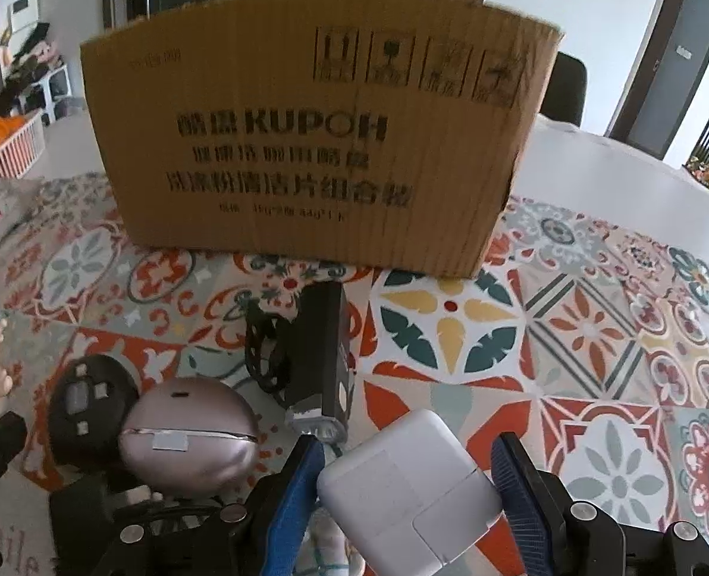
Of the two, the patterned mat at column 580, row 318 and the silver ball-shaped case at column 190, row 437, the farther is the patterned mat.
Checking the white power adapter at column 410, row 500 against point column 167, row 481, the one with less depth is the white power adapter at column 410, row 500.
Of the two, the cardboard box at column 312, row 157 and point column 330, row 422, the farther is the cardboard box at column 312, row 157.
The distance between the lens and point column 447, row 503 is 83 mm.
